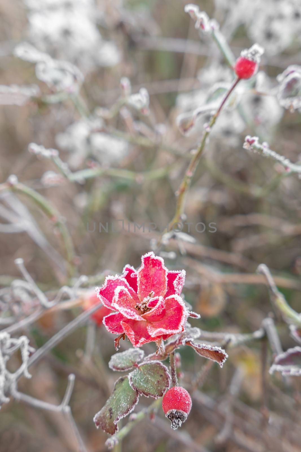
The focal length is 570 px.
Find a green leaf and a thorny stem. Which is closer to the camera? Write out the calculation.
Green leaf: at (117, 406), depth ~ 27.2 cm
Thorny stem: at (196, 160), depth ~ 33.4 cm
Depths: 27.2 < 33.4
Closer: green leaf
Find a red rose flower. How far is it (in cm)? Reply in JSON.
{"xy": [144, 301], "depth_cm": 27.7}
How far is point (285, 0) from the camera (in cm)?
47.4
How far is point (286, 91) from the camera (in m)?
0.35
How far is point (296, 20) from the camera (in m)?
0.48
